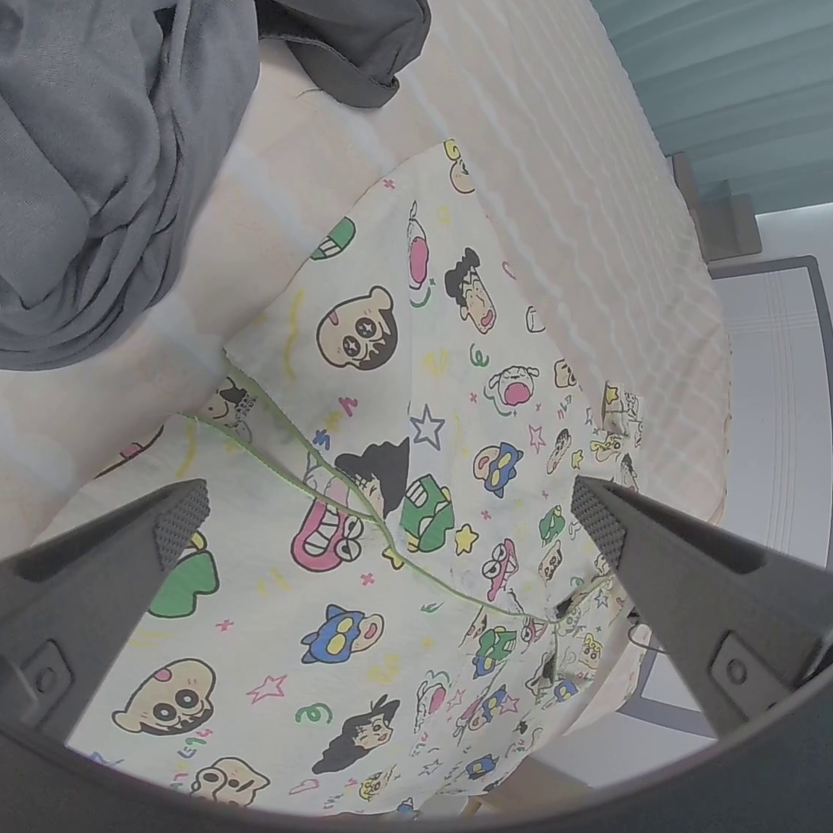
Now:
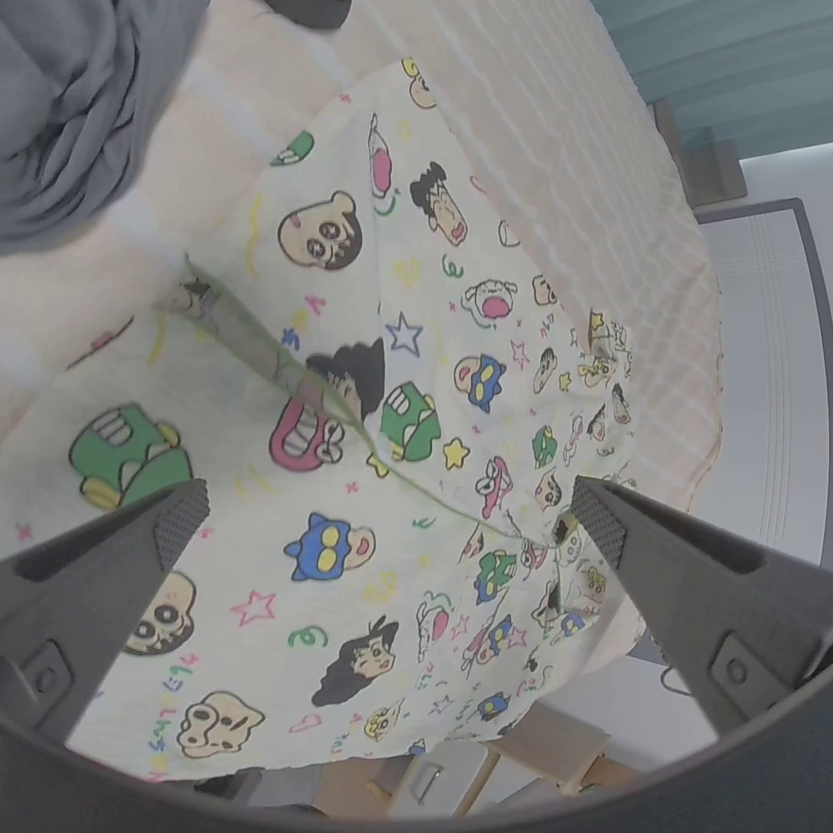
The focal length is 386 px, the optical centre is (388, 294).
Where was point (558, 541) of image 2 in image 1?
[559, 615]
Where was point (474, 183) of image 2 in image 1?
[506, 269]
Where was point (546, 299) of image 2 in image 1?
[566, 382]
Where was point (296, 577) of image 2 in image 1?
[307, 659]
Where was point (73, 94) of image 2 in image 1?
[112, 210]
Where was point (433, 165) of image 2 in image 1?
[467, 252]
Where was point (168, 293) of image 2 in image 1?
[203, 401]
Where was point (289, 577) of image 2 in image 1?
[300, 660]
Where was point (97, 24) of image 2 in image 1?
[138, 137]
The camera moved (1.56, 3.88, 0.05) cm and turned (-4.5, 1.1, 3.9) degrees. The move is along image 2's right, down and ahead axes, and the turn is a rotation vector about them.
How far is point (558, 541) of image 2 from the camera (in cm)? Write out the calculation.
Same point in image 1: (559, 615)
Lens distortion: too large to triangulate
Estimated depth ≈ 33.6 cm
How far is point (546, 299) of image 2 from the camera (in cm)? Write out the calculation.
Same point in image 1: (566, 382)
Lens distortion: too large to triangulate
Estimated depth ≈ 34.1 cm
